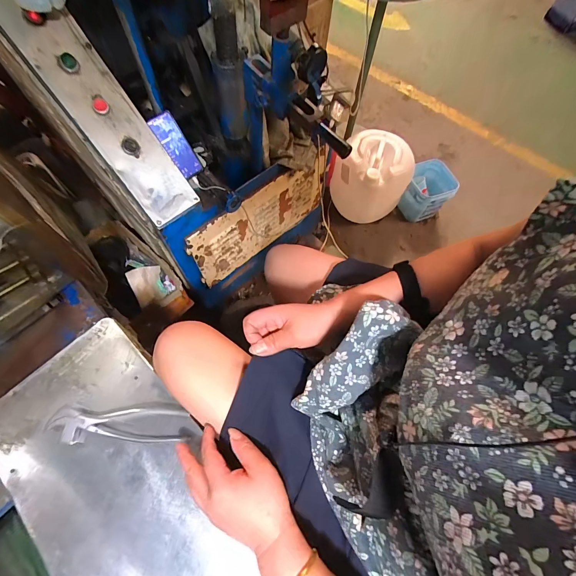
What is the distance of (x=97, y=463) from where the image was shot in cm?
41.6

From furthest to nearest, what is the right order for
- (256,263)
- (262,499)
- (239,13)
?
(256,263), (239,13), (262,499)

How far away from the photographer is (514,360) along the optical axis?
204mm

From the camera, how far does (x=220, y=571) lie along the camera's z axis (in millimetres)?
389

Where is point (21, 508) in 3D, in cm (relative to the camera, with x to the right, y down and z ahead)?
(-33.8, 28.1, 39.0)

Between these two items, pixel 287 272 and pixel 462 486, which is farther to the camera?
pixel 287 272

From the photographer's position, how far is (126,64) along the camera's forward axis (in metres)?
0.844

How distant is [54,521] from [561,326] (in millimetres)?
569

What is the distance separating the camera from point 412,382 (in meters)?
0.253

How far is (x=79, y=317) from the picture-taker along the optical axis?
1.915 feet

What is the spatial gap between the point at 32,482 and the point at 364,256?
56.87 inches

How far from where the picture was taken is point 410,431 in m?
0.235

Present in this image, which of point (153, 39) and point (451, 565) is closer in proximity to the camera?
point (451, 565)

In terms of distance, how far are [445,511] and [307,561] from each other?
18.0cm

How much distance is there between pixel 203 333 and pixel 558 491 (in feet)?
1.336

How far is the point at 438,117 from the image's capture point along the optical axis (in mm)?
2095

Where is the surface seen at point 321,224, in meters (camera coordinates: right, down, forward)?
(0.158, -0.303, 1.463)

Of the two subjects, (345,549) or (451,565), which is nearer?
(451,565)

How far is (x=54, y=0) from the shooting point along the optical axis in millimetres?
559

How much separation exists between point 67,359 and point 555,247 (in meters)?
0.604

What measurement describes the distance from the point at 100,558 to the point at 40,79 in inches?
32.74

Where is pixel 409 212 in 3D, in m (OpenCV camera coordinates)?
(0.617, -0.381, 1.557)

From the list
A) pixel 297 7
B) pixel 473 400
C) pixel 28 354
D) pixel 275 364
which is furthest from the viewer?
pixel 28 354
